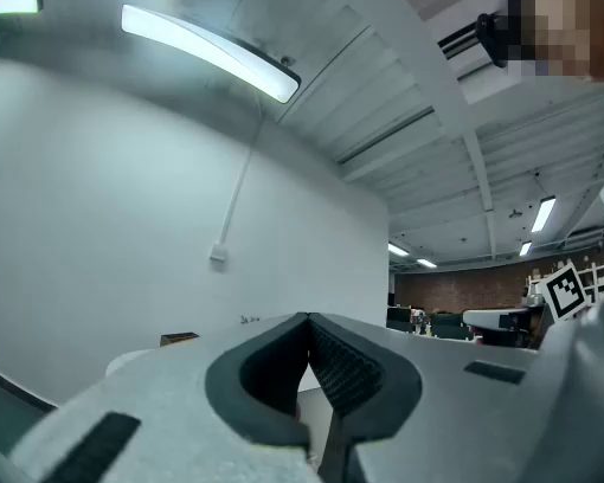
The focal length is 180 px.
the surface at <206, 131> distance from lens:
1.10 metres
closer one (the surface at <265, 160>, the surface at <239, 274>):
the surface at <239, 274>
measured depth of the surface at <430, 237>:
3.50 metres
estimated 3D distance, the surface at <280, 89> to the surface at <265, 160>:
0.60 metres
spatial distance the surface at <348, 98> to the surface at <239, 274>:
1.56 metres
